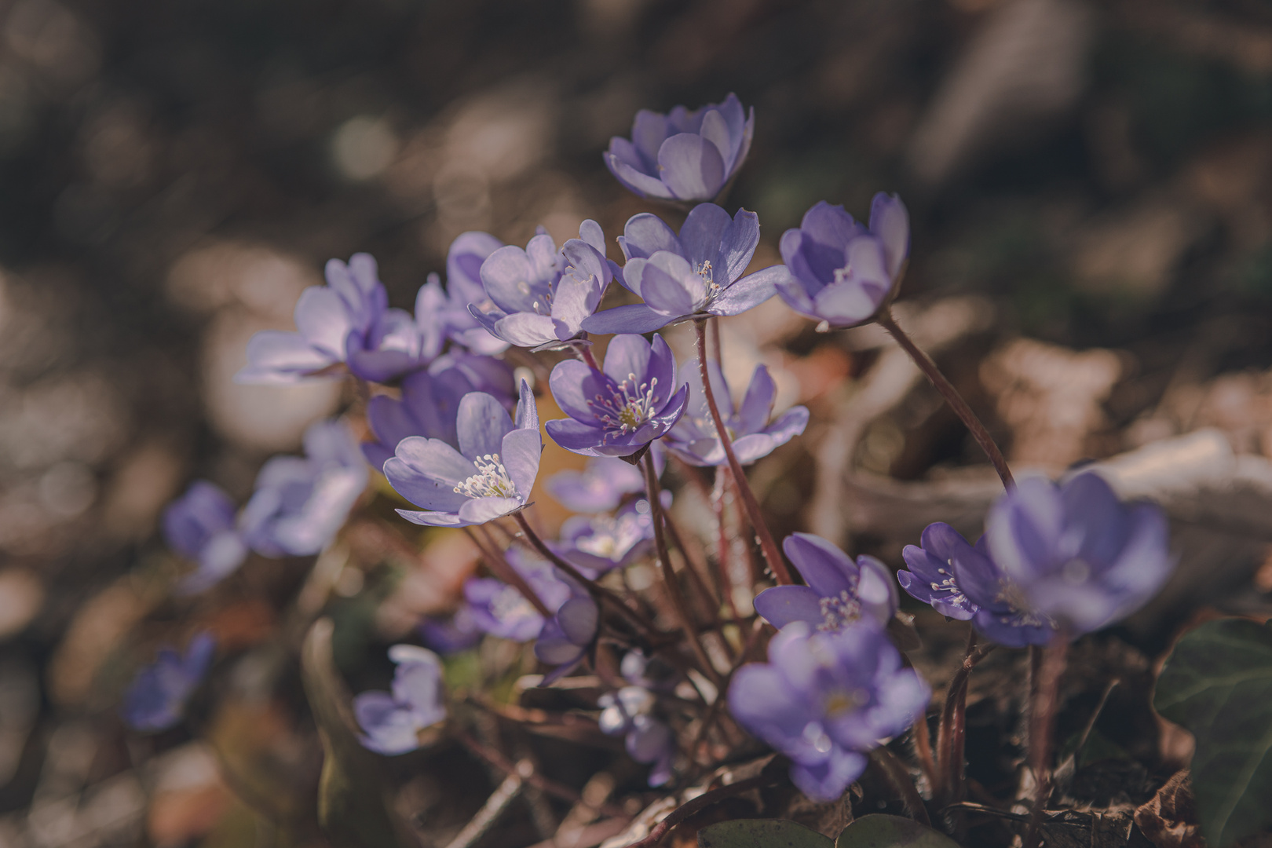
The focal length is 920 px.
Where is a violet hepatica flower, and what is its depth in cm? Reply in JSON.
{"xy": [342, 332], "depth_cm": 16.3}
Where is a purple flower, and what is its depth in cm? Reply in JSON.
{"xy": [828, 702], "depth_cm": 11.2}
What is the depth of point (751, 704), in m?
0.106
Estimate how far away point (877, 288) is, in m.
0.116
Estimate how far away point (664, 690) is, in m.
0.167
